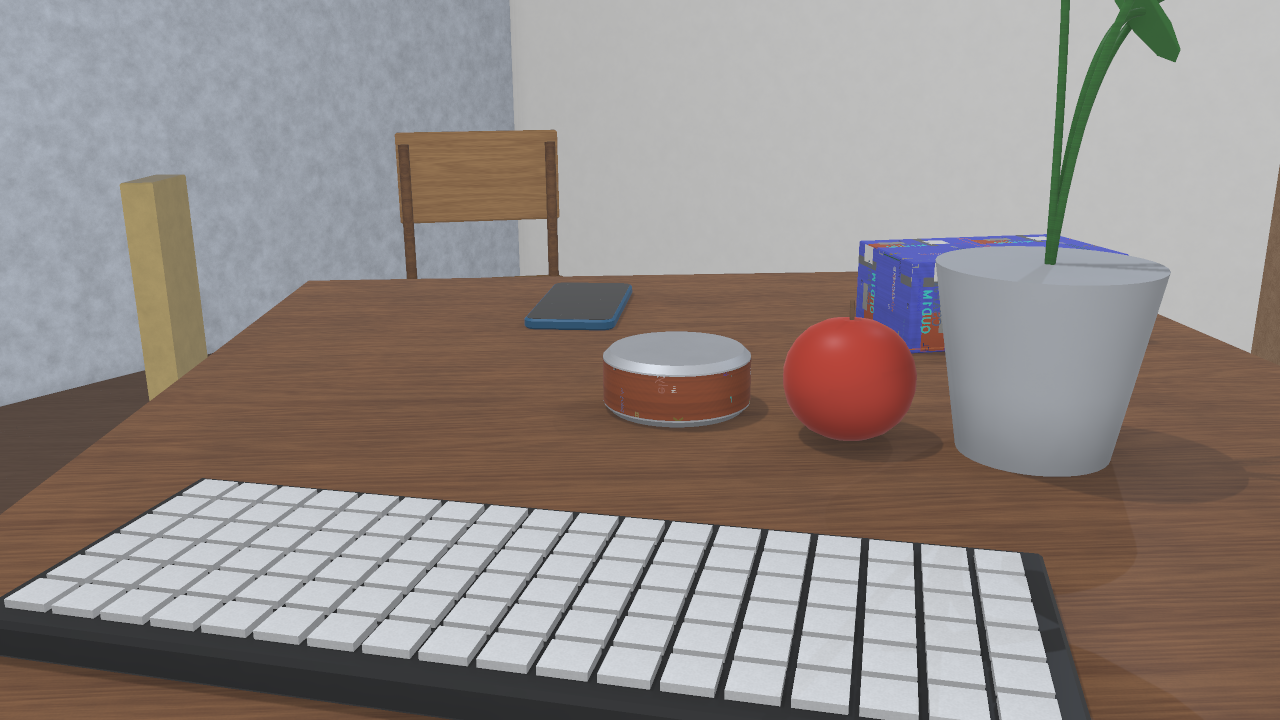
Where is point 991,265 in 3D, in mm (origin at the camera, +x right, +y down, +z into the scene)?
(170, -46, 508)

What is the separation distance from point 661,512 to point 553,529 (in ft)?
0.230

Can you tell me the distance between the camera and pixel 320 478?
50.6 cm

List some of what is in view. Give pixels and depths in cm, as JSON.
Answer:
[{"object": "keyboard", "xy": [547, 613], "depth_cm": 34.4}]

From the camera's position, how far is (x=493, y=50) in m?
4.924

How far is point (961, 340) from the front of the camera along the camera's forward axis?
505mm

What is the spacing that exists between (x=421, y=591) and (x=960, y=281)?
28.7 cm

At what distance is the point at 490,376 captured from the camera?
26.47 inches

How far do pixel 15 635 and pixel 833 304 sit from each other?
654 millimetres

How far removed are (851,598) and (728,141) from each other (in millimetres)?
4281

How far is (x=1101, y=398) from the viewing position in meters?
0.486

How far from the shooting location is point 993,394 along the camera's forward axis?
1.633 ft

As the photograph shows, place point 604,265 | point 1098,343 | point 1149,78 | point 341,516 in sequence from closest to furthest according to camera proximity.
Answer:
point 341,516
point 1098,343
point 1149,78
point 604,265

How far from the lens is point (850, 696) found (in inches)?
11.92

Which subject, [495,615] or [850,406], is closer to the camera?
[495,615]

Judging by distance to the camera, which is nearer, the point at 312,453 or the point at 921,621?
the point at 921,621

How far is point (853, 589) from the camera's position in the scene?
1.177 feet

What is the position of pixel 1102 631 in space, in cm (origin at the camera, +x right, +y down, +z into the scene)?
(16.0, 9.4, 36.4)
